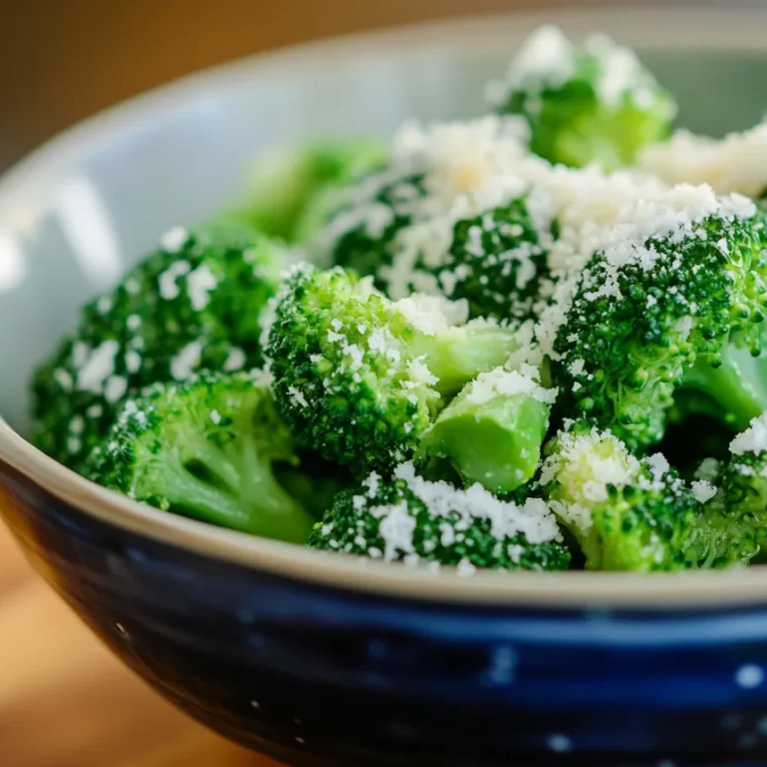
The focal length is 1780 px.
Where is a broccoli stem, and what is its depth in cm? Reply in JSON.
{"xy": [492, 438], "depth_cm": 27.2}
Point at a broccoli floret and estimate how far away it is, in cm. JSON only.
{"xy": [441, 525], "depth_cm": 26.1}
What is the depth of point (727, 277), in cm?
28.1
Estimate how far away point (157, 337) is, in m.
0.340
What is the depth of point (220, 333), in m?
0.338
